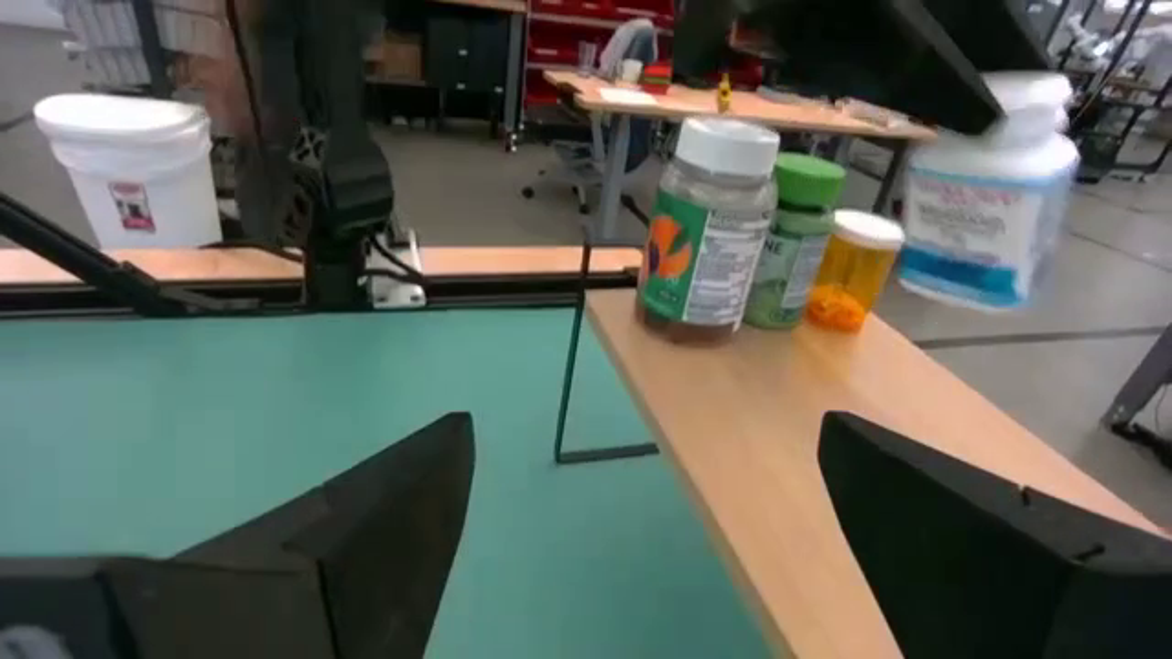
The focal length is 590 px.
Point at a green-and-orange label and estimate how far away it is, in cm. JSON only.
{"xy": [705, 231], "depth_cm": 29.5}
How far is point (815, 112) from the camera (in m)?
2.730
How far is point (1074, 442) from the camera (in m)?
2.083
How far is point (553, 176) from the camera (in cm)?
365.9
